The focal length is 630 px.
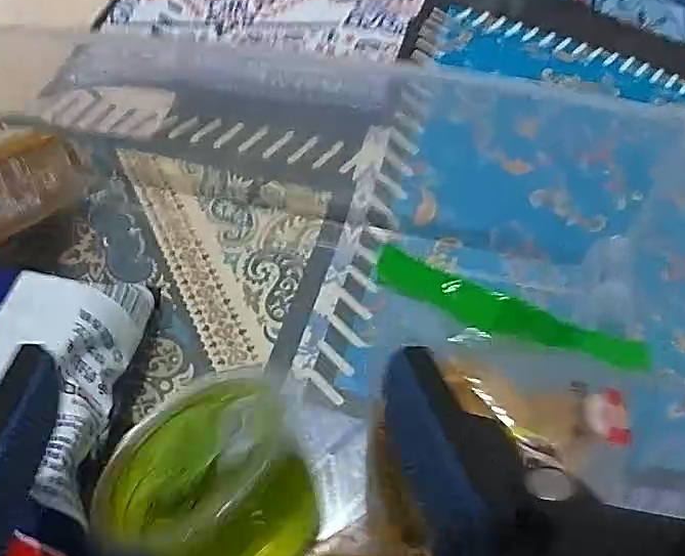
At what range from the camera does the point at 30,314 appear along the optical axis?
149 mm

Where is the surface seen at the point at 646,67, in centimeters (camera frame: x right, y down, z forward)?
(17.9, -11.2, 31.9)

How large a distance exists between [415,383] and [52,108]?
0.751ft

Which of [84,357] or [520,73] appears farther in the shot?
[520,73]

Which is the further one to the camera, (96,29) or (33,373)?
(96,29)

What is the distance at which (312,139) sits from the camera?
237mm

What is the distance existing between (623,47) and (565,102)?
0.212m

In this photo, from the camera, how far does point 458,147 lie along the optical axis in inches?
9.30

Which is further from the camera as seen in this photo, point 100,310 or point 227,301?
point 227,301

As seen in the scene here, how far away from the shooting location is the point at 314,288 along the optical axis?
209 millimetres

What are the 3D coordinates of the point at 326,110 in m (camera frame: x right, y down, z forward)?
(-0.006, -0.065, 0.242)

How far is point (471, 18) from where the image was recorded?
33.2cm

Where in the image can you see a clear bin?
[546, 182]

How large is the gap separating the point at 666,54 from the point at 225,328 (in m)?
0.298

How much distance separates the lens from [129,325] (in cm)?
17.5

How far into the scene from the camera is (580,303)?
0.207 m

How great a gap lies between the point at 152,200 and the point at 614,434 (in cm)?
17.5

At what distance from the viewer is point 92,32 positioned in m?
0.301
